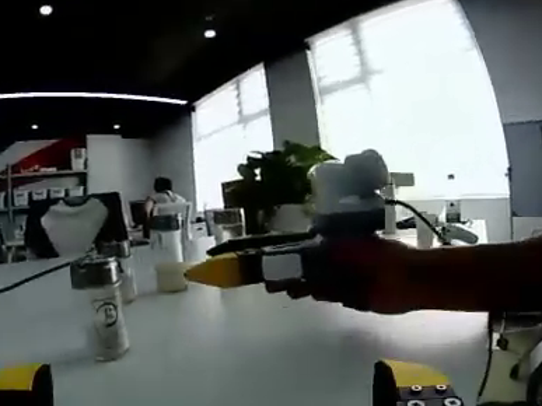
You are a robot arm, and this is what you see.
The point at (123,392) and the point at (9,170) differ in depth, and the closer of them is the point at (123,392).
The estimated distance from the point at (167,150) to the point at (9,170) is two hundred eighty centimetres.
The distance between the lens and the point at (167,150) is four hundred ninety-five centimetres.
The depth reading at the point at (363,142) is two hundred fifty-five centimetres.
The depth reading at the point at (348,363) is twenty centimetres.
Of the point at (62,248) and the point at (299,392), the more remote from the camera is the point at (62,248).
